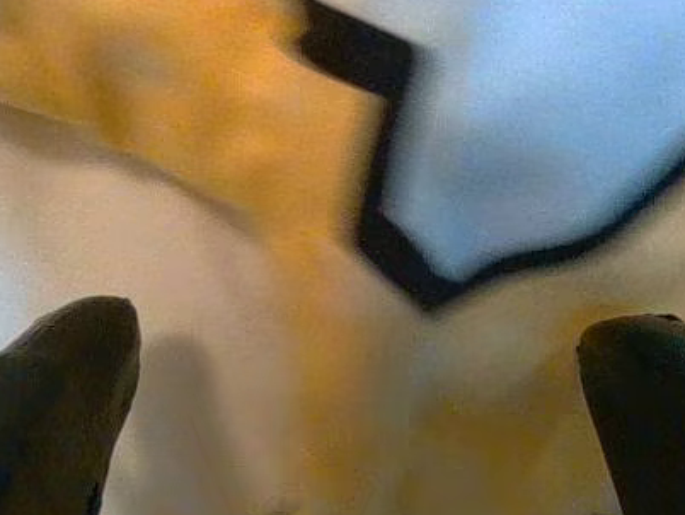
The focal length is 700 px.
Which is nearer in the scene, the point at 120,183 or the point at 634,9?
the point at 634,9

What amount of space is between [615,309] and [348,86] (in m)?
0.054

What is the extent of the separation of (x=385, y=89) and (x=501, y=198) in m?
0.021

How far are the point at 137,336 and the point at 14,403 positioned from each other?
0.037 meters

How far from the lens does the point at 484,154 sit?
3.44 inches

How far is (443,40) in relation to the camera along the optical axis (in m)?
0.082

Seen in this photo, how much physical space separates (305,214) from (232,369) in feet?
0.140

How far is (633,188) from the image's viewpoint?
0.307 ft

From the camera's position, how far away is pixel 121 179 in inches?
4.78

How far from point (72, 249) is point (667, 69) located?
9.7 cm

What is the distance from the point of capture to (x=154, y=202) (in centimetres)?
12.2

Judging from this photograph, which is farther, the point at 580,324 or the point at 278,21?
the point at 580,324

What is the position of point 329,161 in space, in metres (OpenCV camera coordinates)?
(-0.002, -0.013, 0.091)

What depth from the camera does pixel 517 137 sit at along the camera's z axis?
8.6cm

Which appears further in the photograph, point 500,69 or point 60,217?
point 60,217

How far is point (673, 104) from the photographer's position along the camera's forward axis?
0.293 ft

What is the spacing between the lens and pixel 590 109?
8.6 centimetres

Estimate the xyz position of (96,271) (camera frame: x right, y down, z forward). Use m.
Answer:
(-0.045, 0.003, 0.123)

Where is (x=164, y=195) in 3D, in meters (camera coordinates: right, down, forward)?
(-0.032, -0.011, 0.122)

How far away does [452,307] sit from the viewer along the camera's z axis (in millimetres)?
102

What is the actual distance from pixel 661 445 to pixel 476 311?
0.100 ft
